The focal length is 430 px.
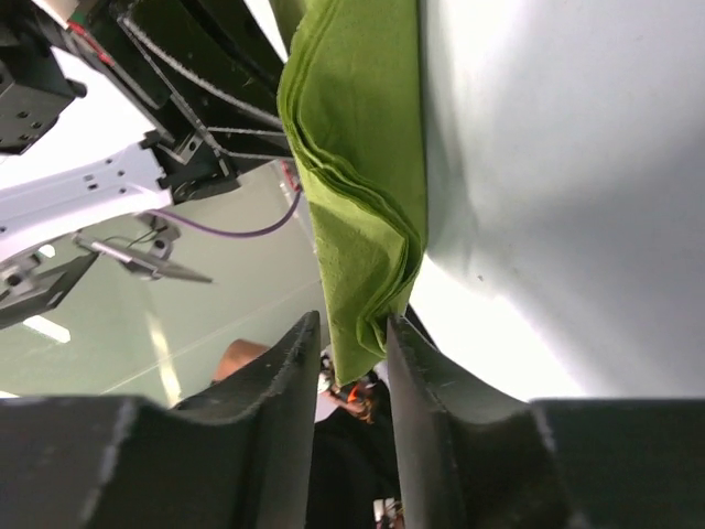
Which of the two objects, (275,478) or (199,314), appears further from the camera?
(199,314)

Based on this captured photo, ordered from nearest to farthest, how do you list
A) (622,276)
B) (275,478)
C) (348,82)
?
1. (275,478)
2. (622,276)
3. (348,82)

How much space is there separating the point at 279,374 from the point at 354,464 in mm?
1048

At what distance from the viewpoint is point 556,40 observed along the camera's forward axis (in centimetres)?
7.4

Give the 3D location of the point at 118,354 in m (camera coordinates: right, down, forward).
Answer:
(-0.930, 0.338, 1.661)

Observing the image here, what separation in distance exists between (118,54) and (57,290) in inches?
32.71

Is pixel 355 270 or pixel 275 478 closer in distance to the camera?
pixel 275 478

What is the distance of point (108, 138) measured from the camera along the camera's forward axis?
75.8 cm

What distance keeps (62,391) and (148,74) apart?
6.096 feet

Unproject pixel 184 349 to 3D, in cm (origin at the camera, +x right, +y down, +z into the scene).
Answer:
(-71.5, 34.1, 177.3)

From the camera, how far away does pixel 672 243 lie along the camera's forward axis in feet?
0.23

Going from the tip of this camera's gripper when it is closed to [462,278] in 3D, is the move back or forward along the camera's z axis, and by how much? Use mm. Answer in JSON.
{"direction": "forward", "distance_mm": 29}

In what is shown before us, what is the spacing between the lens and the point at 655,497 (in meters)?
0.03

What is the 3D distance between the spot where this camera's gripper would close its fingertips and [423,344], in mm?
45

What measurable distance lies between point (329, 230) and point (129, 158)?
395mm

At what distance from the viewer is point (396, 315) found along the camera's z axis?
135 millimetres

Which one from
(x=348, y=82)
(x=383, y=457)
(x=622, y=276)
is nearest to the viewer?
(x=622, y=276)

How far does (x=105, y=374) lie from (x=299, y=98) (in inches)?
74.54

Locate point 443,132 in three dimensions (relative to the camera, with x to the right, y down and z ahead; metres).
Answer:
(0.027, -0.042, 0.133)

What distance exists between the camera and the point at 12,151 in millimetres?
272

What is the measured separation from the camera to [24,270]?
898 millimetres

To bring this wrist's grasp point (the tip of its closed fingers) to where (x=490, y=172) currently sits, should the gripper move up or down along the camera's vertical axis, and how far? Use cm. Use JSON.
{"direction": "up", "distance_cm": 4.3}

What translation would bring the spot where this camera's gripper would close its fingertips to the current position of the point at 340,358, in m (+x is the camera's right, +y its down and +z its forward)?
(-0.005, 0.017, 0.011)

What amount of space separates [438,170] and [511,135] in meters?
0.05

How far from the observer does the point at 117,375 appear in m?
1.70

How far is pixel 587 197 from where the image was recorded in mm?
86

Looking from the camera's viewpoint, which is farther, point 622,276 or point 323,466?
point 323,466
